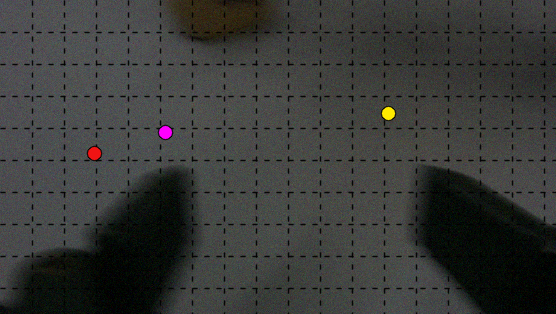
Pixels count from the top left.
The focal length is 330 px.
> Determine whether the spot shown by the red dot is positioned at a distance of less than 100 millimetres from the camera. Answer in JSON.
{"value": false}
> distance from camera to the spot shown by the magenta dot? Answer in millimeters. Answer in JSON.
{"value_mm": 200}
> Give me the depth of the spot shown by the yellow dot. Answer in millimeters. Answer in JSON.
{"value_mm": 217}
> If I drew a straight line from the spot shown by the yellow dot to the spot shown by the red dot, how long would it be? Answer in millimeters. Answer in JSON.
{"value_mm": 181}
